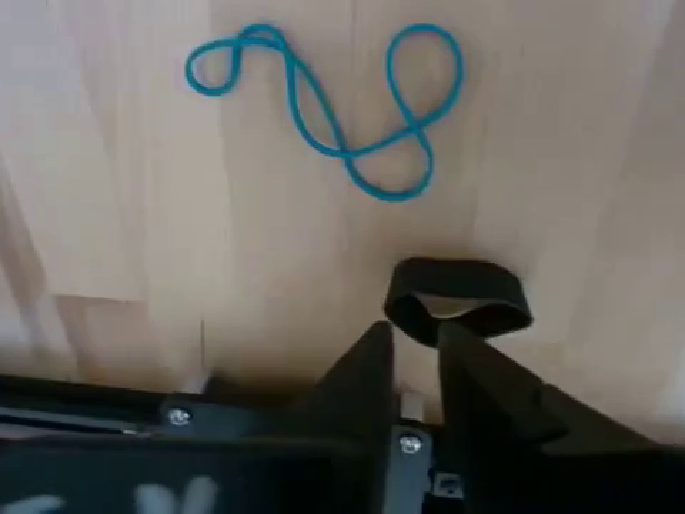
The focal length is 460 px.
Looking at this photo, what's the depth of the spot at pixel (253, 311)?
21 cm.
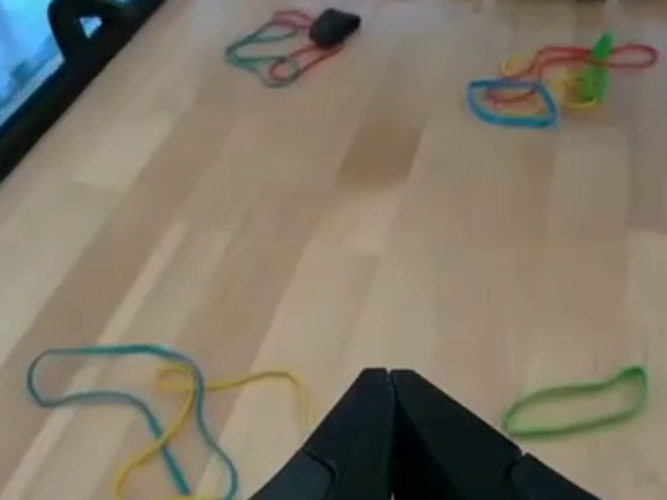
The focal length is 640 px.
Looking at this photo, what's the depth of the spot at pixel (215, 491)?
30 cm.
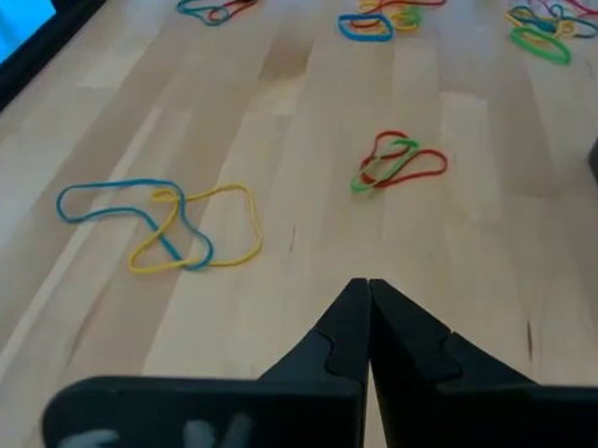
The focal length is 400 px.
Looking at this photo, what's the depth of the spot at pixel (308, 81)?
42 cm.
